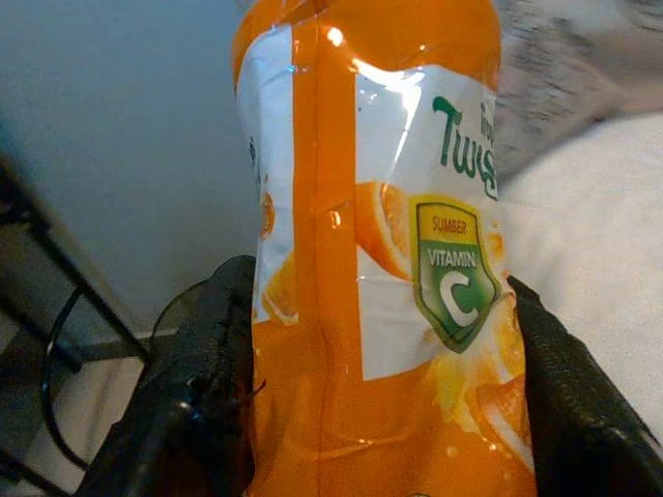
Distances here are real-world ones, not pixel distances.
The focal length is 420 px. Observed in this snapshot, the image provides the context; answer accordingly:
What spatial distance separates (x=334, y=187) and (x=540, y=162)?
0.486 meters

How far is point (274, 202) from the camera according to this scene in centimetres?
6.5

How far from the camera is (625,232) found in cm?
39.0

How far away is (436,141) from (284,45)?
0.093 ft

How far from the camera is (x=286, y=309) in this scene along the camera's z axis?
64 millimetres

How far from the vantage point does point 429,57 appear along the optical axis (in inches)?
2.63

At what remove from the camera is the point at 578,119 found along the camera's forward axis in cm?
46.9

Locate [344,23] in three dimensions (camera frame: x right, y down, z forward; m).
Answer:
(0.002, -0.034, 0.065)

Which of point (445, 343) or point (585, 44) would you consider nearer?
point (445, 343)

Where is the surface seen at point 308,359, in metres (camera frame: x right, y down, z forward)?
(-0.003, 0.017, 0.061)

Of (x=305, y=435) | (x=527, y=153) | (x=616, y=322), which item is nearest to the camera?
(x=305, y=435)

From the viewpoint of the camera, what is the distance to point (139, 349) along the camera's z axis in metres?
1.010

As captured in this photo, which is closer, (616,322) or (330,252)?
(330,252)

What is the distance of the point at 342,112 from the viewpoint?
0.208ft

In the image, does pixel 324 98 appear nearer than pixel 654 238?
Yes

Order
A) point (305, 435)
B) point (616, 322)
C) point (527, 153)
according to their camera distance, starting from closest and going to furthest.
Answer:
point (305, 435), point (616, 322), point (527, 153)

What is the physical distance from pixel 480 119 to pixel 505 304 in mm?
32

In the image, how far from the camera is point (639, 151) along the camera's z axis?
45.1 cm

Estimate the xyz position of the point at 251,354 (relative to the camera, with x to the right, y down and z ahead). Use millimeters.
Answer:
(-12, 18, 68)

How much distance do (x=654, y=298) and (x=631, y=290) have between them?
0.017 m

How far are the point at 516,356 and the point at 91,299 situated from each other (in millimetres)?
1005

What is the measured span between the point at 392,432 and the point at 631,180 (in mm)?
484

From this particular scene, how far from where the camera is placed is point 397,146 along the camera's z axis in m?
0.064
